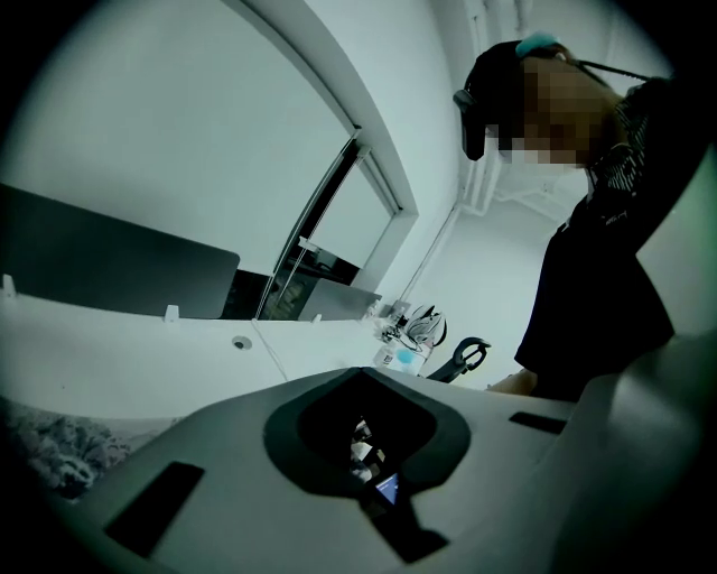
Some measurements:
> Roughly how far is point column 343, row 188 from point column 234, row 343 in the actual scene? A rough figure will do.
About 90 cm
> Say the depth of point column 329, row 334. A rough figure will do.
About 85 cm
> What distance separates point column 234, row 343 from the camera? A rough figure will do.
About 44 cm
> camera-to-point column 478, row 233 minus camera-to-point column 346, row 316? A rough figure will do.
About 107 cm
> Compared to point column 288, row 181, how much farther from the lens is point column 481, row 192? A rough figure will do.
About 121 cm
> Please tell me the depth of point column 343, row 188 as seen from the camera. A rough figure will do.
About 88 cm
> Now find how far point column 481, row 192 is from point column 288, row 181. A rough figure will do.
About 242 cm
